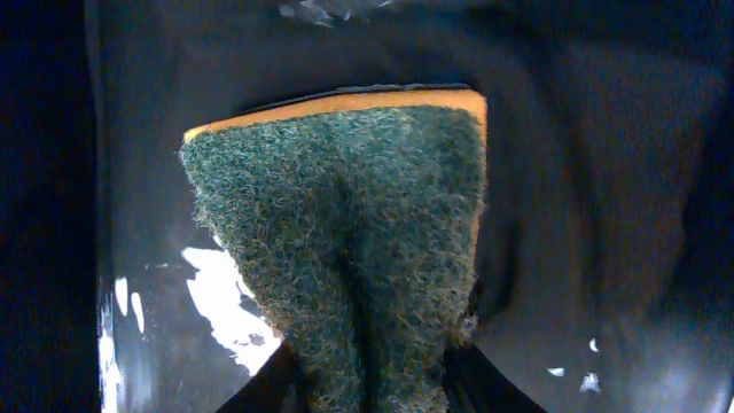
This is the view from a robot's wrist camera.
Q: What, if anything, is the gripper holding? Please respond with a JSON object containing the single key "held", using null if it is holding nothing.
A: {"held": "scouring sponge"}
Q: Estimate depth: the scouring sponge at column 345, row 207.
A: The depth is 78mm.
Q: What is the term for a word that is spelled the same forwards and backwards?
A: Such a word is called a palindrome.
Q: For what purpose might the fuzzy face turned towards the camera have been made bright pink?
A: The fuzzy face is not bright pink; it is dark green.
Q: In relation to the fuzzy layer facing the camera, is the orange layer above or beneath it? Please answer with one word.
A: Beneath
